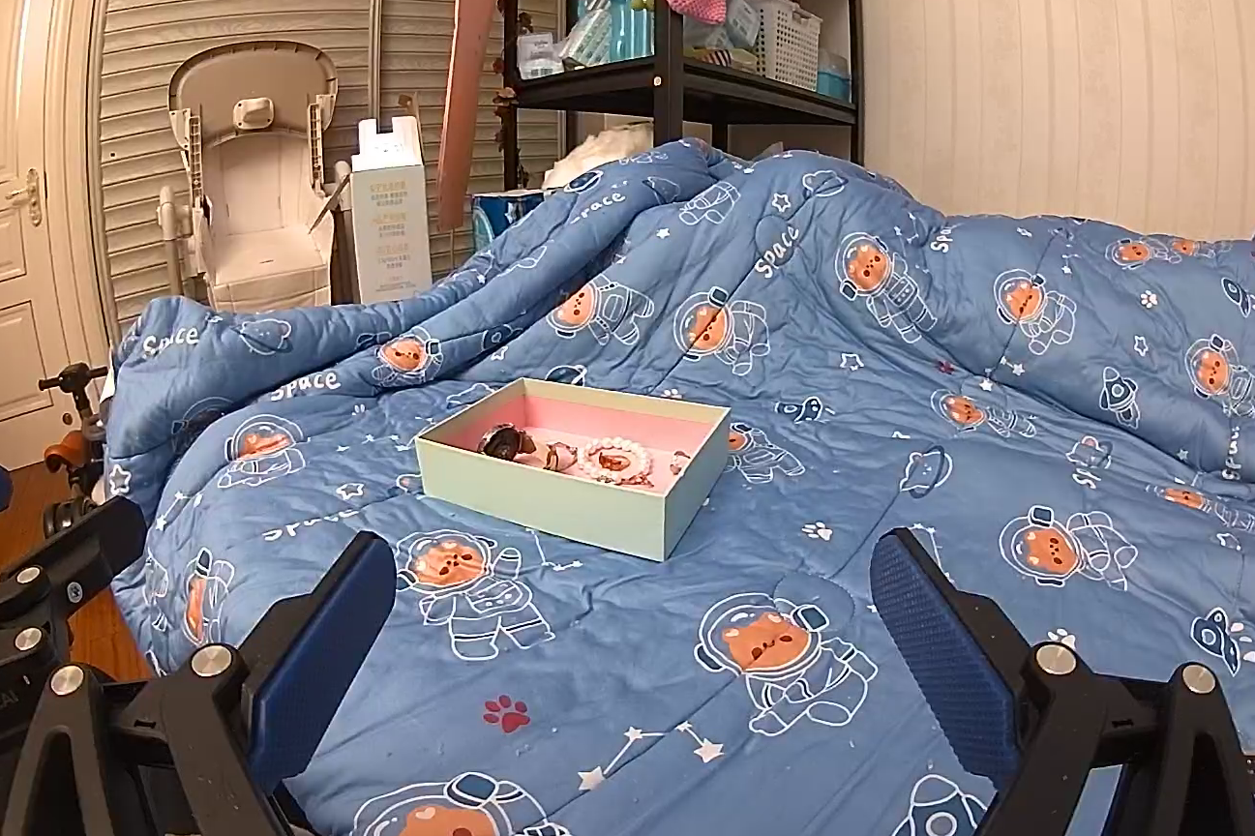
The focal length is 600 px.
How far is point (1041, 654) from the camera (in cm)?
6.3
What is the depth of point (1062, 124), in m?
1.035
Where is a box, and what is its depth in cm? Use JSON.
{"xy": [387, 190], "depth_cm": 80.0}
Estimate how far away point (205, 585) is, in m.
0.302
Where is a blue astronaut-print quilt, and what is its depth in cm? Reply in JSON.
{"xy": [602, 770], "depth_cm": 20.7}
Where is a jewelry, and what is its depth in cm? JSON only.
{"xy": [612, 461], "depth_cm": 47.8}
